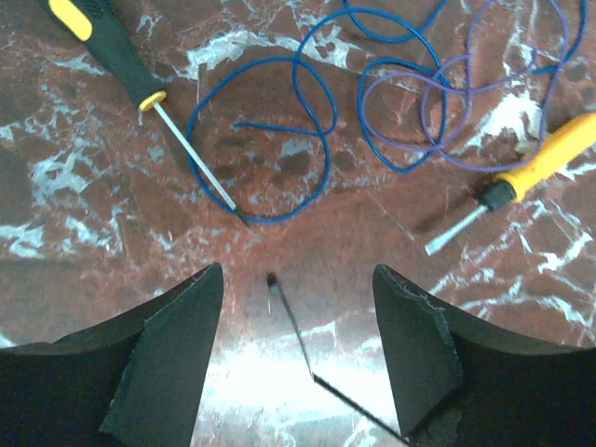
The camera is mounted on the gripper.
<question>Say which is nearer to the lens: the spot at pixel (x=263, y=315) or the spot at pixel (x=423, y=391). Answer in a sentence.</question>
<answer>Comparing how far the spot at pixel (x=263, y=315) and the spot at pixel (x=423, y=391) are from the camera, the nearer is the spot at pixel (x=423, y=391).</answer>
<question>At what distance from the camera does the spot at pixel (x=63, y=172) appear? No need to be exact. Answer in a sentence.</question>
<answer>The z-distance from the camera to the spot at pixel (x=63, y=172) is 177mm.</answer>
<question>Give the depth of the spot at pixel (x=240, y=337) relative to the camera. No need to be exact. Answer in a sentence.</question>
<answer>Looking through the camera, the spot at pixel (x=240, y=337) is about 204mm away.</answer>
<question>what depth is the spot at pixel (x=378, y=96) at
No need to be exact. Answer in a sentence.</question>
<answer>The camera sees the spot at pixel (x=378, y=96) at a depth of 199mm.</answer>
<question>Can you measure the spot at pixel (x=263, y=315) to the spot at pixel (x=240, y=337)? No need to be exact. Answer in a sentence.</question>
<answer>The segment joining the spot at pixel (x=263, y=315) and the spot at pixel (x=240, y=337) has a length of 18mm.</answer>
<question>What's the range from the camera to the spot at pixel (x=480, y=97)? No need to be exact. Answer in a sentence.</question>
<answer>In camera coordinates, the spot at pixel (x=480, y=97) has a depth of 209mm.</answer>
